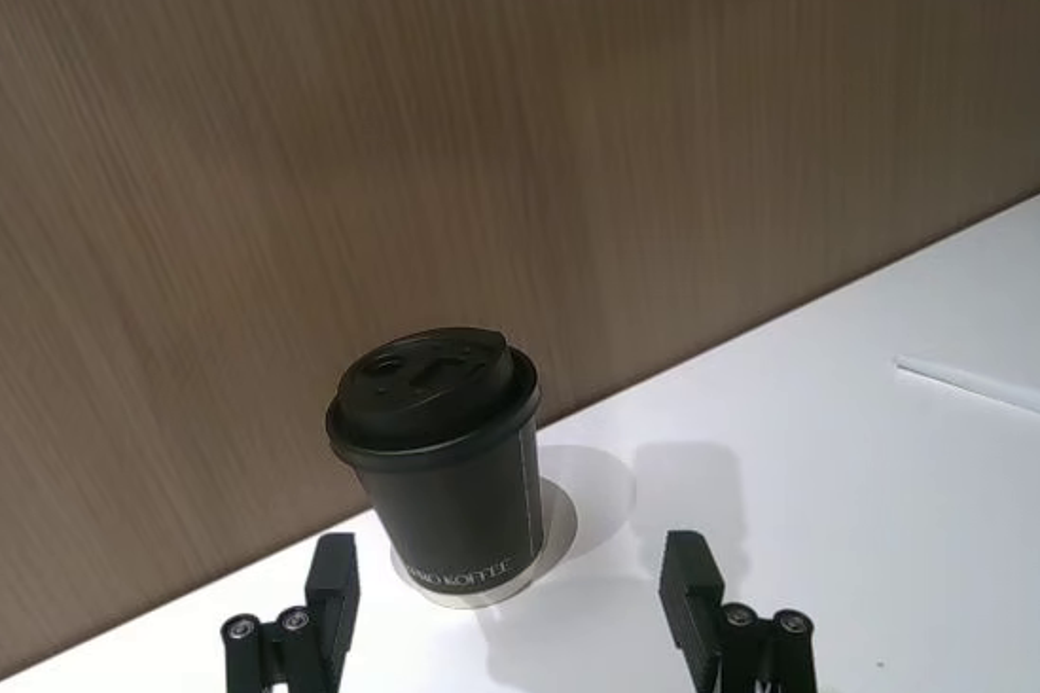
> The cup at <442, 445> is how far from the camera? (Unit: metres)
0.273 metres.
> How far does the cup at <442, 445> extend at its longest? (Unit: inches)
4.5 inches.
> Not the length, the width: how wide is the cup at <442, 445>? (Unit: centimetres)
7.1 centimetres.
